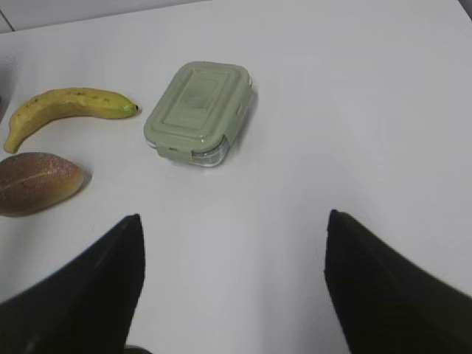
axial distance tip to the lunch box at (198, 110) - 12.2 inches.
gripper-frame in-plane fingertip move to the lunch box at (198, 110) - Left 1.4 inches, down 1.8 inches.
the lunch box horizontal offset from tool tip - Left 1.4 inches.
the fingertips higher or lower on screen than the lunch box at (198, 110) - Lower.
